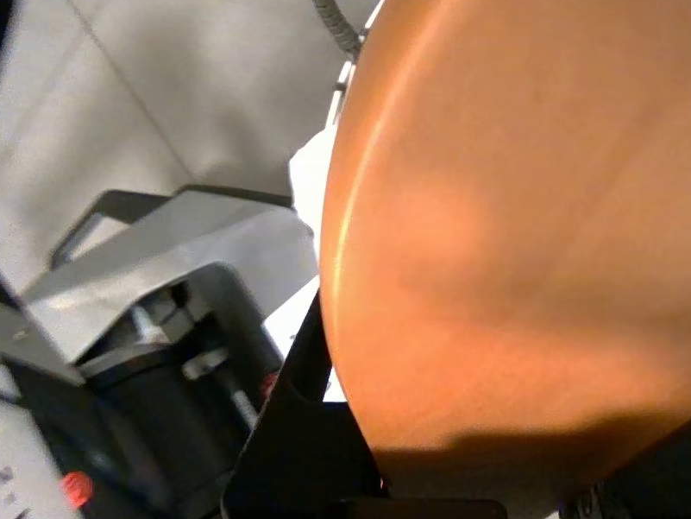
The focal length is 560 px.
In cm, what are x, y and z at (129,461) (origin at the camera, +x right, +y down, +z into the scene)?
(-15.3, 14.5, 42.0)

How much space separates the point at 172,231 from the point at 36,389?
225mm

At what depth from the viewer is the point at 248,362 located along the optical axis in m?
0.547

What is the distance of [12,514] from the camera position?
35.8 cm

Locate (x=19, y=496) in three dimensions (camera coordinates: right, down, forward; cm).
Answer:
(-19.8, 14.5, 36.5)

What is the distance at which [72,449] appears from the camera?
0.396 meters

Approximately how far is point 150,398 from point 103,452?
71 mm

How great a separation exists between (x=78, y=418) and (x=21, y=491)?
56 mm

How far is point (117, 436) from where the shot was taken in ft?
1.403

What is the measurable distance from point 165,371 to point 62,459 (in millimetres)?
115

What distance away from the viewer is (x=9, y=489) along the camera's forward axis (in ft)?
1.198

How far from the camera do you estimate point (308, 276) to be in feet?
1.704

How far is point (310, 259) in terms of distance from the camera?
0.517m

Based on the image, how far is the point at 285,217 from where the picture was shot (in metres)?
0.524
